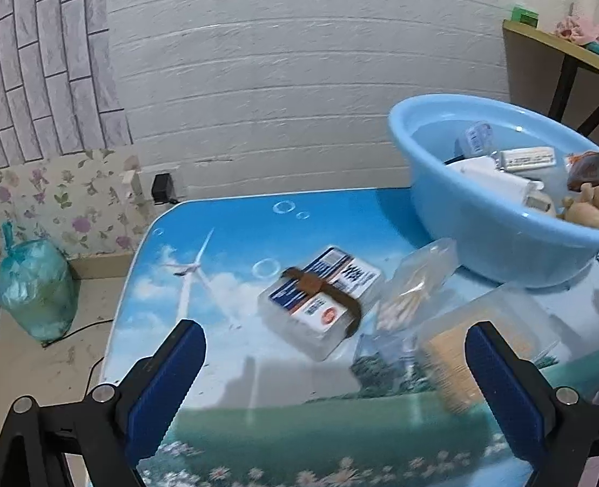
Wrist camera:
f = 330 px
- Camera-to-point <512, 145> range (inches)?
- The depth is 12.5 in.
- Quick one: depth of the blue picture-printed tabletop at <332, 463> (inches)?
- 6.0 in, roughly.
- Let me know the depth of point <552, 85>. Report lengths in inches.
- Around 25.9 in.
- What depth would a depth sensor at the camera report for point <274, 205> (inches)?
- 12.9 in, roughly.
- What is the depth value of point <247, 319> (inches)?
- About 9.0 in from the camera.
- How far is point <384, 401> from me, looking through this camera (inches)?
- Looks like 7.0 in.
- the depth at point <163, 247> (inches)?
- It's about 11.3 in away.
- Estimate depth: point <473, 232>. Report lengths in inches.
- 8.1 in or so.
